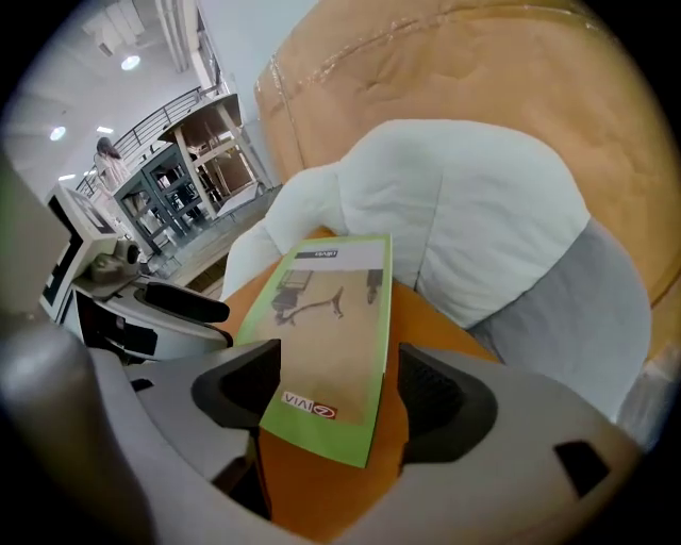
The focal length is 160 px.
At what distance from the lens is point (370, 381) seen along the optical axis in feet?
0.331

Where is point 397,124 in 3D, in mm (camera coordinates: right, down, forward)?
(120, -277, 238)

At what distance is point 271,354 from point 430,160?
1.034 ft

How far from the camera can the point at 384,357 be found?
111 mm

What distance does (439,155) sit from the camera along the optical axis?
0.642 feet

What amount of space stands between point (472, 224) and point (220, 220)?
4.479 feet

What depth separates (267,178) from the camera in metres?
1.097

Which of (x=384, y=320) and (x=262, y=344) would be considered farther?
(x=384, y=320)

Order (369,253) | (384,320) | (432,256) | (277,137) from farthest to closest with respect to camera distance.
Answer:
(277,137), (432,256), (369,253), (384,320)

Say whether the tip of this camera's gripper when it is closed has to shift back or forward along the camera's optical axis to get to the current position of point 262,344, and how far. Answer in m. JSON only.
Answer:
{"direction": "back", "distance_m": 0.029}

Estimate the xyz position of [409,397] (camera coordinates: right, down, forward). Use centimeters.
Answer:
(4.0, 7.1, 6.8)

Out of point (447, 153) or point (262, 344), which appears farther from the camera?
point (447, 153)

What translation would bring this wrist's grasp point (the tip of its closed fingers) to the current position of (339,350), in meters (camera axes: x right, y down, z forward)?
(0.011, 0.017, 0.017)

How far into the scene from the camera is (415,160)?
0.724ft

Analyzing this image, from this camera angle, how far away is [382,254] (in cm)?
18.9

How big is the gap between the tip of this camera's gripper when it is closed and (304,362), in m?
0.037

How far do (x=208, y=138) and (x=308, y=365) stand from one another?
2550 mm

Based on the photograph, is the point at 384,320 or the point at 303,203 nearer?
the point at 384,320

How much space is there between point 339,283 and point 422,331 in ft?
0.359

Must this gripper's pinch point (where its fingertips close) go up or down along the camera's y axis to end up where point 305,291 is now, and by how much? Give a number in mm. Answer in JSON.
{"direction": "up", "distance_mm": 25}

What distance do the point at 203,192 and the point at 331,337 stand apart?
140.6 centimetres

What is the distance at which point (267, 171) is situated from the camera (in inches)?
41.57

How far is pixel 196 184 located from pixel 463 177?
1.445 m

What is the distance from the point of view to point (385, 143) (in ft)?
0.821

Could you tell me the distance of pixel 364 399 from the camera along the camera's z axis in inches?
3.66

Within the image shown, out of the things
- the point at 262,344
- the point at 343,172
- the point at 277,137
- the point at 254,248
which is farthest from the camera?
the point at 277,137

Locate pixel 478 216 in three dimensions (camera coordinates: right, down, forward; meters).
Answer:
(0.195, -0.068, 0.171)
